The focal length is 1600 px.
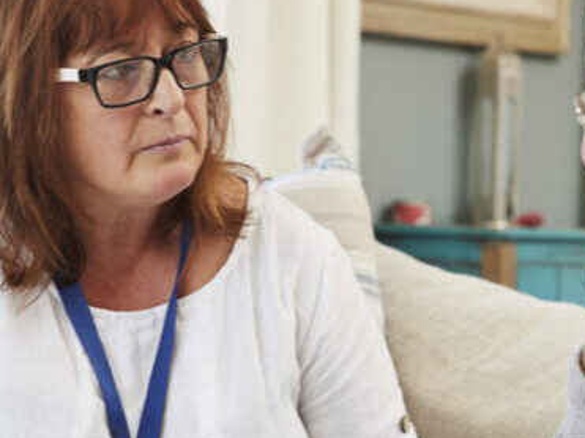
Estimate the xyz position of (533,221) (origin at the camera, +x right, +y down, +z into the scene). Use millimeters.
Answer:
(651, 6, 4313)

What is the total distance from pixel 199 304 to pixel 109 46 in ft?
0.92

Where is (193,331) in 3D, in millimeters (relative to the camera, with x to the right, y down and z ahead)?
(-101, 115, 1637)

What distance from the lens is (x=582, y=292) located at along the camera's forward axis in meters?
4.02

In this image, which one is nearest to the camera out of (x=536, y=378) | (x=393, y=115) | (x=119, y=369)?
(x=119, y=369)

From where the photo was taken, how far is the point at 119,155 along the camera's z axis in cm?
165

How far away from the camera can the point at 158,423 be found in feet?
5.22

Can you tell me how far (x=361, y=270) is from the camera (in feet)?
7.08

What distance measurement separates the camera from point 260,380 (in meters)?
1.63

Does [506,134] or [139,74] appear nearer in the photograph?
[139,74]

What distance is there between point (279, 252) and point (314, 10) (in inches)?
82.9

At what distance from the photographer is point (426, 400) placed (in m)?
2.08

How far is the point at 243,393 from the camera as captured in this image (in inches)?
63.7

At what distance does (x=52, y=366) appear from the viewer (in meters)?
1.59

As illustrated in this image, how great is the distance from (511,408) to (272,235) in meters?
0.48

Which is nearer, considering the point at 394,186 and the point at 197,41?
the point at 197,41

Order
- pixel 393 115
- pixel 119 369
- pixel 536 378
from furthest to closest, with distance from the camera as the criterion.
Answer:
pixel 393 115 > pixel 536 378 > pixel 119 369

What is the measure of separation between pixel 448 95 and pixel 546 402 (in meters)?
2.44

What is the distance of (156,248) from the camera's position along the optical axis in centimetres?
172

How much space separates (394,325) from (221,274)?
0.57 metres

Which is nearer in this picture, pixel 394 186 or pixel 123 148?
pixel 123 148

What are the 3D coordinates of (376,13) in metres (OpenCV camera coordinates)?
(0.21, -0.53, 4.13)

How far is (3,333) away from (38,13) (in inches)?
12.8
